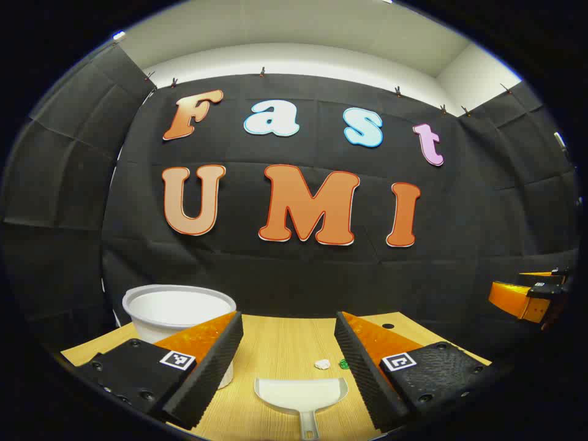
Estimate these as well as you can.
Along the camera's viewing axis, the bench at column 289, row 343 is 459 millimeters out.
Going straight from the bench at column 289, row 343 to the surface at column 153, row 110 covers 1134 millimeters.
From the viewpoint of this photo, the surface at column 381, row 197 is 585 millimeters away.
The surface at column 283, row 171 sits 572 millimeters from the camera.
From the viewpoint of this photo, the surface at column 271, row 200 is 570 millimeters away.
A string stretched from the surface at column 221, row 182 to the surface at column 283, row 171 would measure 197 millimeters.
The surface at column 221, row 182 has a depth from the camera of 564 millimeters.
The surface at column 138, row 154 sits 541 millimeters from the camera.
